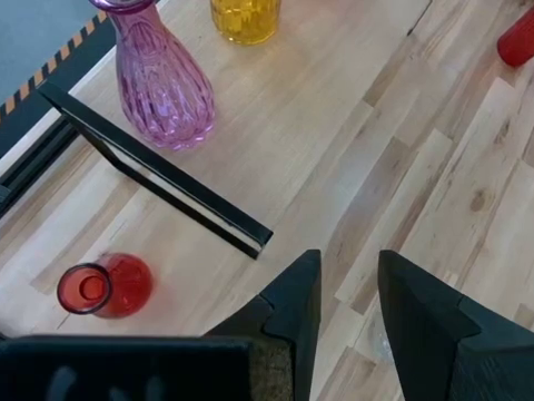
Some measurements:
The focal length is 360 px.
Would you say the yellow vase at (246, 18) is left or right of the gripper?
left
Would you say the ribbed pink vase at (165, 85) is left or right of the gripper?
left
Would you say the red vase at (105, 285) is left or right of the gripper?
left
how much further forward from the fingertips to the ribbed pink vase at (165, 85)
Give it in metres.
0.15 m
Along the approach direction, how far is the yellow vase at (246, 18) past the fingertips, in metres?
0.24 m
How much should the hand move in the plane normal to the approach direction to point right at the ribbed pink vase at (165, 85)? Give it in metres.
left: 0.11 m / up: 0.05 m
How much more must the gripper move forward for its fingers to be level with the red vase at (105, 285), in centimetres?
17 cm
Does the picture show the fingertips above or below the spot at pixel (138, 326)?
above
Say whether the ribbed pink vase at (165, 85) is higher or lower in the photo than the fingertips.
higher
